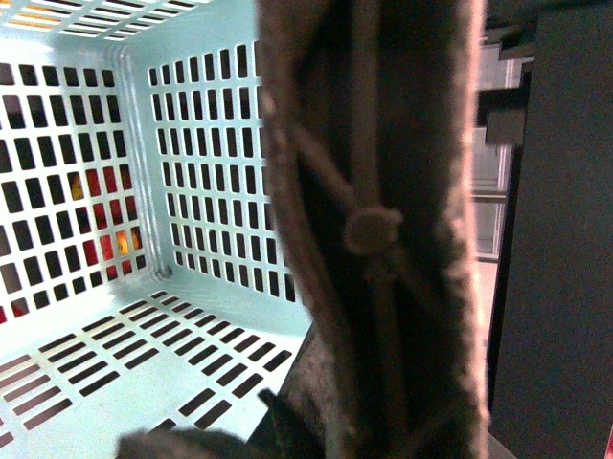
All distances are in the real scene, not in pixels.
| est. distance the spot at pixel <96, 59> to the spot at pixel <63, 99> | 4.1cm |
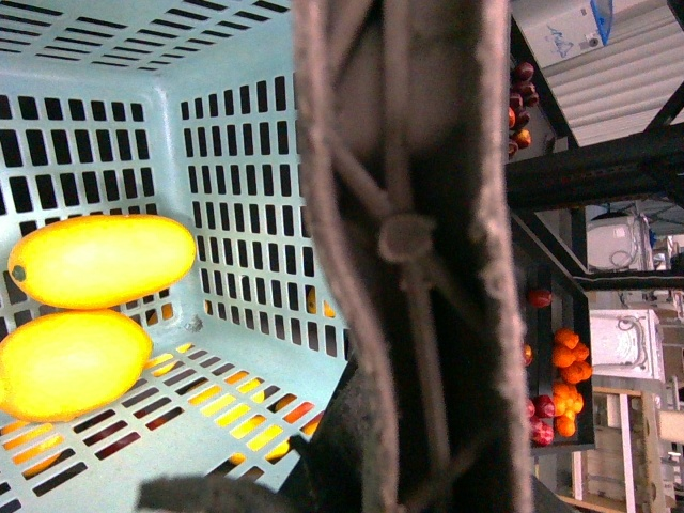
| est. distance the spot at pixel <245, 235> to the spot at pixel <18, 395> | 15.8cm |
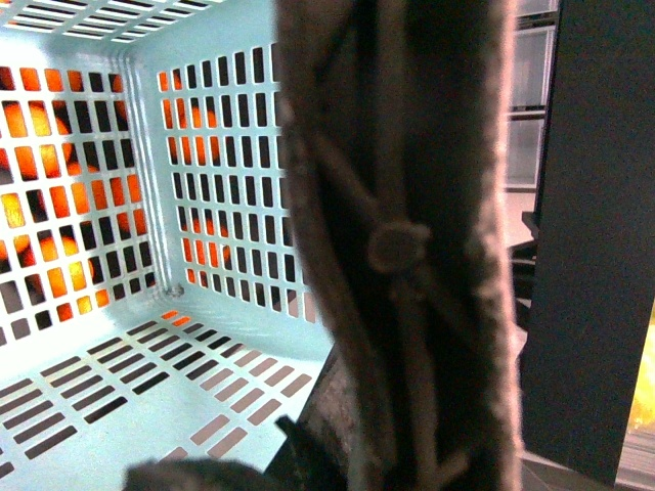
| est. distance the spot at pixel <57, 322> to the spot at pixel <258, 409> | 16.4cm |
